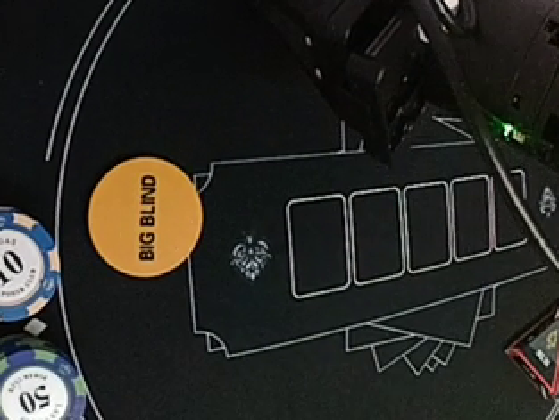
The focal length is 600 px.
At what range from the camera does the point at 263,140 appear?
271 millimetres

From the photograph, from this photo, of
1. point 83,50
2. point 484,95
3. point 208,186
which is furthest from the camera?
point 208,186

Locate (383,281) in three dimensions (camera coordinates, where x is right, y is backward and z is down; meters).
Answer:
(0.053, -0.307, 0.037)

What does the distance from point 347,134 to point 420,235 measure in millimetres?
71

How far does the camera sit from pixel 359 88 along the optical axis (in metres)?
0.196

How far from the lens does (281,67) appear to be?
27.4cm

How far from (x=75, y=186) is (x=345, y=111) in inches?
4.31

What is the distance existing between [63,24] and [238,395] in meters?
0.180

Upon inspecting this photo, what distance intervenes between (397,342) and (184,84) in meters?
0.173

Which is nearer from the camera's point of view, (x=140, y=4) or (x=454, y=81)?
(x=454, y=81)

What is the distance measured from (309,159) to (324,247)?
4.2 centimetres

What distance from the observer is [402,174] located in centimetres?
31.2

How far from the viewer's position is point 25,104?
0.219 metres

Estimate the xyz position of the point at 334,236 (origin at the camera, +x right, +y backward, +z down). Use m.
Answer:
(0.027, -0.292, 0.013)

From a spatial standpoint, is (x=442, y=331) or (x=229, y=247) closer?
(x=229, y=247)

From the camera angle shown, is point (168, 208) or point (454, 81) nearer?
point (454, 81)

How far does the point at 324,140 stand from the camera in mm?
287

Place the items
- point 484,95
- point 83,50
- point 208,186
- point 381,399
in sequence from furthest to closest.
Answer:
point 381,399
point 208,186
point 83,50
point 484,95

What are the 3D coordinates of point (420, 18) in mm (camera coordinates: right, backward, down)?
(45, -178, -58)

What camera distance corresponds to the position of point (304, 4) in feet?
0.692

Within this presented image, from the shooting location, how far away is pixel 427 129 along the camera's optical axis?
1.048ft

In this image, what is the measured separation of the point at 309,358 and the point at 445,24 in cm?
17.1

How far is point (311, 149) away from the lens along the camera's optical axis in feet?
0.930
